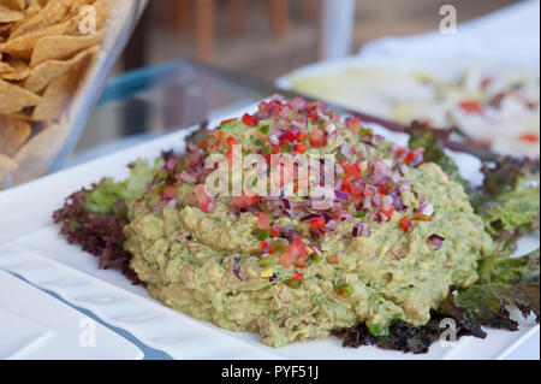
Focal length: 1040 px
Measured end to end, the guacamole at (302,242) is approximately 22.3 cm.
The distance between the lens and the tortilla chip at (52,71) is 68.4 cm.
